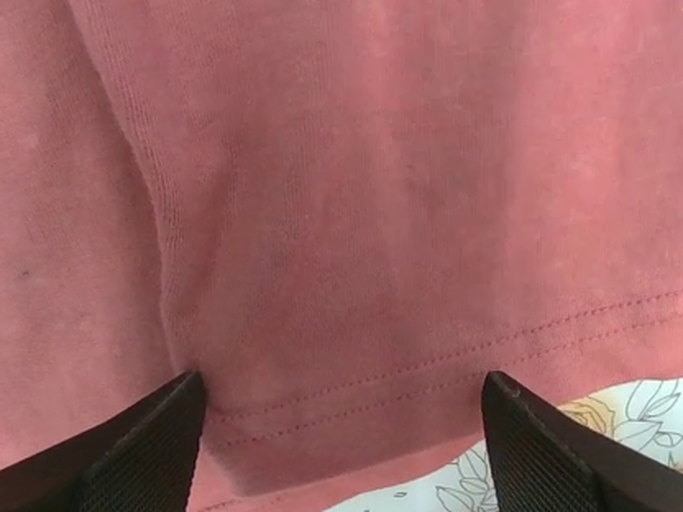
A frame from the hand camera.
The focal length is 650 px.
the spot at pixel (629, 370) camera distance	159 mm.
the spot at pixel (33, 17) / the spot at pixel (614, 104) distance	111 mm.
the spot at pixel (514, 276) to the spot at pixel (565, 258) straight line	13 mm.
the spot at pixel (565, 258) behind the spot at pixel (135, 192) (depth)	20 mm.
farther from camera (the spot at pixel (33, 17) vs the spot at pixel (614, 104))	The spot at pixel (614, 104).
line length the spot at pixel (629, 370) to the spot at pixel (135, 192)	124 mm.
